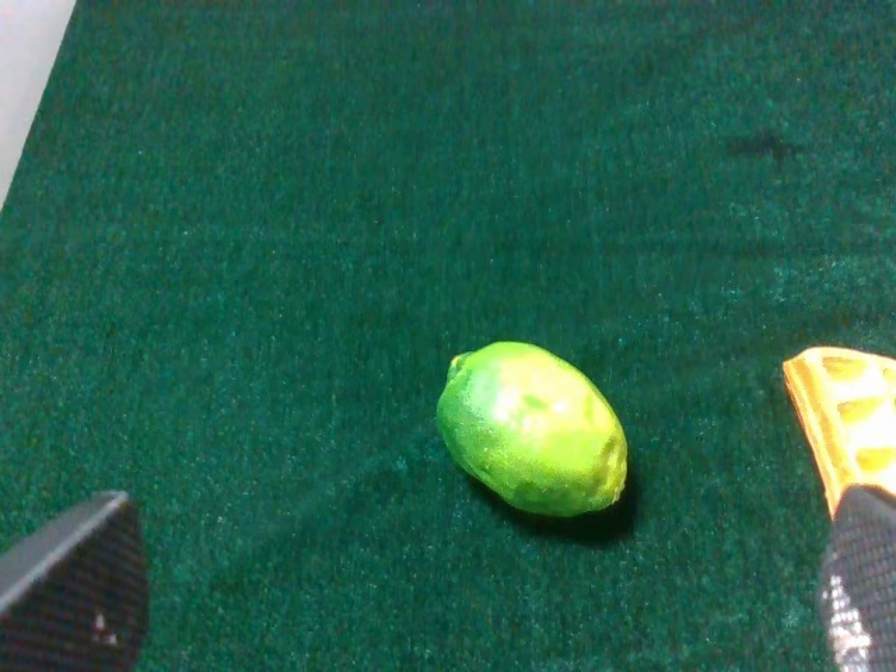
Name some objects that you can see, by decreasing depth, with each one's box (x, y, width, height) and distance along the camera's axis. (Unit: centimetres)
- yellow waffle: [783, 347, 113, 171], 36.5 cm
- green lime: [437, 342, 190, 175], 33.3 cm

